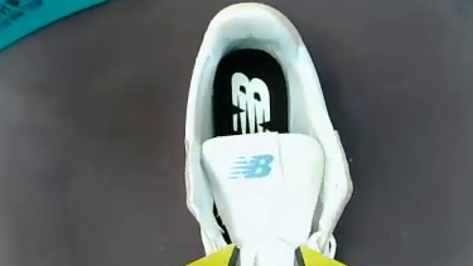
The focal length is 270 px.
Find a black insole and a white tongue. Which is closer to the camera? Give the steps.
Black insole: pixel (251, 97), depth ~ 17.1 cm
White tongue: pixel (265, 175), depth ~ 15.1 cm
Depths: 15.1 < 17.1
Answer: white tongue
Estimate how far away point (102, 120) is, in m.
0.243
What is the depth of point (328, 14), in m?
0.246
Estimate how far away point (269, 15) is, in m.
0.132
